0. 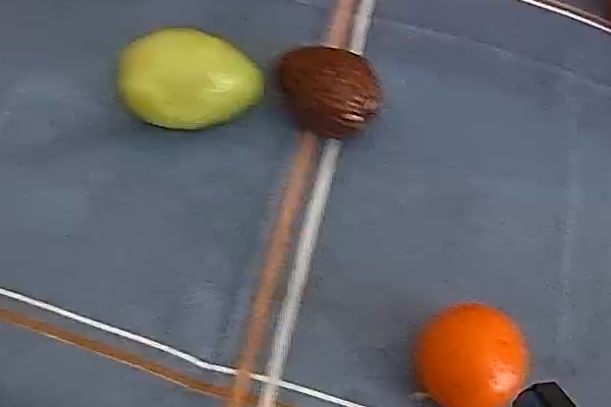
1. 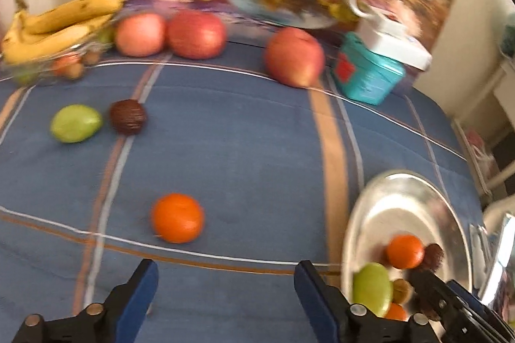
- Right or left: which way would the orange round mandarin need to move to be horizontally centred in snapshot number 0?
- left
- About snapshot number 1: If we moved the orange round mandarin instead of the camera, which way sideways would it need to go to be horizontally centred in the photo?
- right
